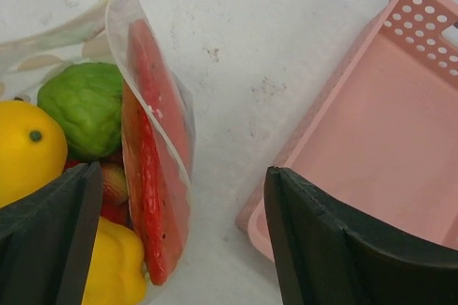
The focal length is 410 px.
Suppose I flip the picture like a mirror. Where does the lemon at [8, 152] land relative to the green round fruit at [86, 107]: left or right?
A) left B) right
-> B) right
If the image gets a direction arrow showing which way the gripper must move to reach the lemon at [8, 152], does it point left or right?
A) left B) right
-> A) left
Relative to the gripper in the camera image, which side does the green round fruit at [86, 107] leave unoccupied, right or left?
A) right B) left
-> A) right
